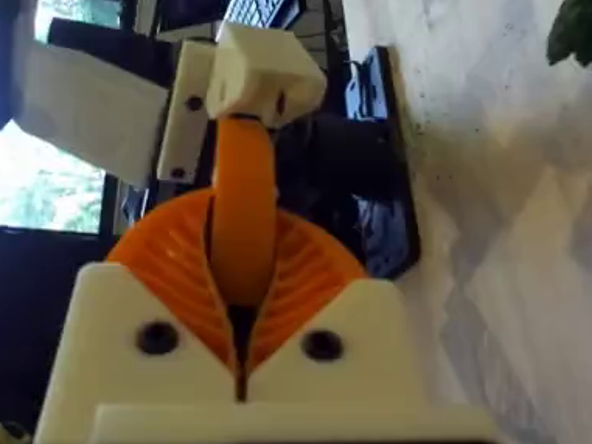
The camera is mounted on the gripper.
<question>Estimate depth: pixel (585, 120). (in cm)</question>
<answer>29.0cm</answer>
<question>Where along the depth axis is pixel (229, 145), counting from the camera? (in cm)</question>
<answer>18.9cm</answer>
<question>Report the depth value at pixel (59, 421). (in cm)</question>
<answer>12.5cm</answer>
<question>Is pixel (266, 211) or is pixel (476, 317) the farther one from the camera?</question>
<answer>pixel (476, 317)</answer>
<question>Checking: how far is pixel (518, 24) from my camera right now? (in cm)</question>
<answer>34.2cm</answer>
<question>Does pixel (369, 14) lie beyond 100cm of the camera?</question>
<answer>nope</answer>
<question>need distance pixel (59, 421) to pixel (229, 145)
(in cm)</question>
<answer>10.0cm</answer>
